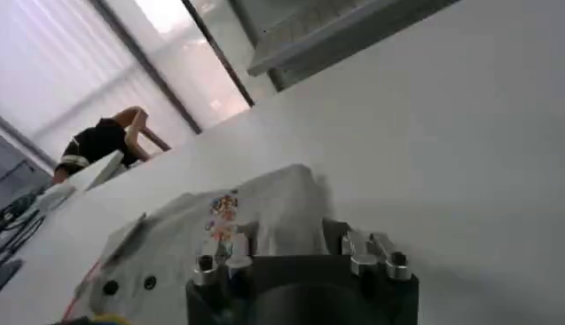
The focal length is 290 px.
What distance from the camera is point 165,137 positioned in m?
2.08

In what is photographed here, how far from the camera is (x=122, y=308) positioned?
10.67 inches

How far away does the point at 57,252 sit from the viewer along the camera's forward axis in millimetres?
532

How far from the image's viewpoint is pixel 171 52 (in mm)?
1691

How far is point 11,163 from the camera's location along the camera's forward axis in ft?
7.13

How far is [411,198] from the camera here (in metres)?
0.23

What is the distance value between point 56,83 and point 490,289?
2423 mm

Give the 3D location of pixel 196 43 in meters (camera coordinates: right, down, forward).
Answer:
(-0.476, -0.658, 1.634)

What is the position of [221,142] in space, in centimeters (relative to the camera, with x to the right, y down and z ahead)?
(-10.6, -3.4, 51.3)

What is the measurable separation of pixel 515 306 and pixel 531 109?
6.47 inches

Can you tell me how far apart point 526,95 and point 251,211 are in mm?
259

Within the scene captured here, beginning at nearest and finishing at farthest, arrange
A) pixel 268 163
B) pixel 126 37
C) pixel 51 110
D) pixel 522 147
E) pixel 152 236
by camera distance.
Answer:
1. pixel 522 147
2. pixel 152 236
3. pixel 268 163
4. pixel 126 37
5. pixel 51 110

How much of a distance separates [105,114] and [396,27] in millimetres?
1879

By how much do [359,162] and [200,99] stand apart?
5.623 feet

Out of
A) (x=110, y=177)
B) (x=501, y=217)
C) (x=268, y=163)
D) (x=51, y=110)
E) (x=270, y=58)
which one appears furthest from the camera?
(x=51, y=110)

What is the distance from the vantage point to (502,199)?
0.624 feet

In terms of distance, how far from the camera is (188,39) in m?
1.63

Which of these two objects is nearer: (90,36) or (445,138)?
(445,138)

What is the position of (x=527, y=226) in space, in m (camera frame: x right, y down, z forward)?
(0.145, 0.038, 0.170)

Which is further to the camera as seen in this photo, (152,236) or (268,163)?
(268,163)

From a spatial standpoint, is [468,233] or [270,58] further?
[270,58]

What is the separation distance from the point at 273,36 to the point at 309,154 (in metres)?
1.02

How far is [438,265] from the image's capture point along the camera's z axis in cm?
18.0
